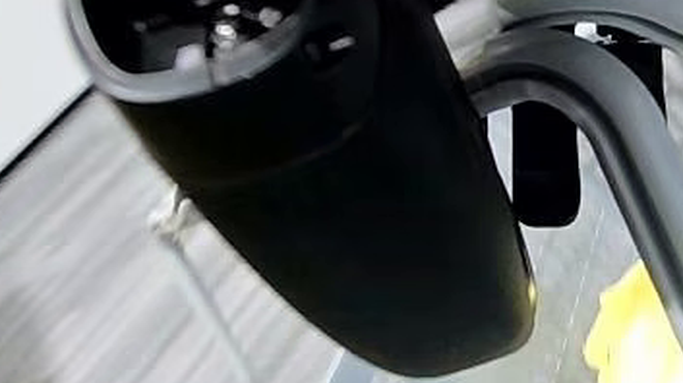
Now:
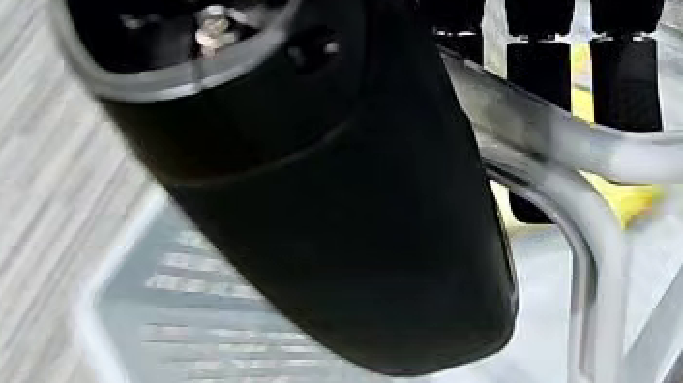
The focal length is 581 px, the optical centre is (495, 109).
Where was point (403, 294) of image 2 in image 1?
on the gripper
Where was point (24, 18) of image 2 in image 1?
hidden
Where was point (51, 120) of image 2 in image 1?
hidden
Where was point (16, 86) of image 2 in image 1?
hidden
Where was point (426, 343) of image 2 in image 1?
on the gripper
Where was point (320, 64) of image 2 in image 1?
on the gripper
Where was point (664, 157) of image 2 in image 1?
moved
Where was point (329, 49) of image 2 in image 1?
on the gripper
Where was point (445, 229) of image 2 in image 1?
on the gripper
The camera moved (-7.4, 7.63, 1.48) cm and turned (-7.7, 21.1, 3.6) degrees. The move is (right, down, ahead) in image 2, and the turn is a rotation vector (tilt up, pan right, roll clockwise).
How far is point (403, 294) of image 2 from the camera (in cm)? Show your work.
Match in image 1: it moves with the camera, so can't triangulate
Depth ≈ 6.9 cm
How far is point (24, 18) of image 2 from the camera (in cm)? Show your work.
Match in image 1: hidden, so can't triangulate
Depth ≈ 120.3 cm
